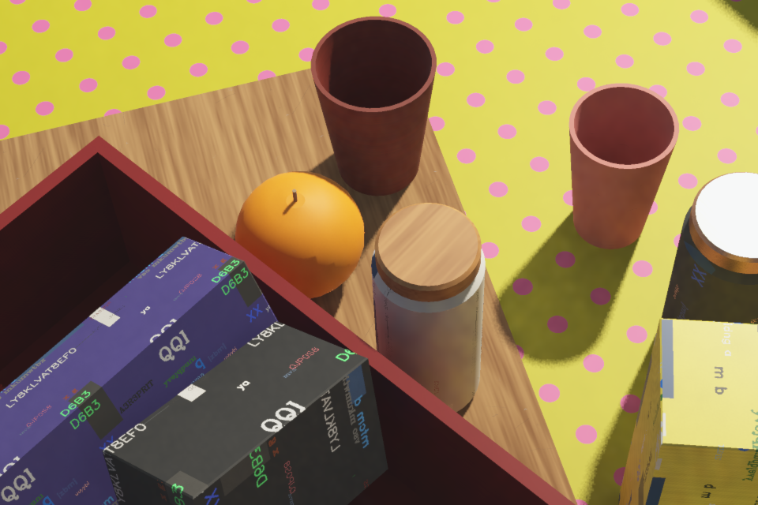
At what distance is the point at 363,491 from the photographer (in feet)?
3.02

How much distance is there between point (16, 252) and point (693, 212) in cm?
39.4

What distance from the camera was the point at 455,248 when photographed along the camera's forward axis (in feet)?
2.75

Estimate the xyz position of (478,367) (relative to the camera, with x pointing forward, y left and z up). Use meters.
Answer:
(0.933, -0.060, -0.069)

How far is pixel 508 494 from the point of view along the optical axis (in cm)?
81.5

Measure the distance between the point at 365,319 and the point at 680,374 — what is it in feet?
0.98

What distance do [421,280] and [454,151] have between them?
0.26 meters

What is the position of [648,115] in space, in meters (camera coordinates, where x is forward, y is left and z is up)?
(0.972, -0.169, 0.086)

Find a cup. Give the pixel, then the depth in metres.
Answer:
[375, 80], 1.034 metres

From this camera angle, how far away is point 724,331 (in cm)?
74.4

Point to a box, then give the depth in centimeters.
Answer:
(259, 431), 73.7 centimeters

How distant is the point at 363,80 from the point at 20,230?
0.846ft

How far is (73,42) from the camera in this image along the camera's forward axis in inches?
44.61

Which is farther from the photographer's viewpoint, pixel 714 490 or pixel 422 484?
pixel 422 484

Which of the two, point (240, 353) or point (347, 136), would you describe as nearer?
point (240, 353)

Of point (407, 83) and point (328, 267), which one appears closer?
point (328, 267)

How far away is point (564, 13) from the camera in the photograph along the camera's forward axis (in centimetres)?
113.4

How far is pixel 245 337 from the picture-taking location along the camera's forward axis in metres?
0.81

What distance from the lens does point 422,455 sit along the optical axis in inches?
34.18
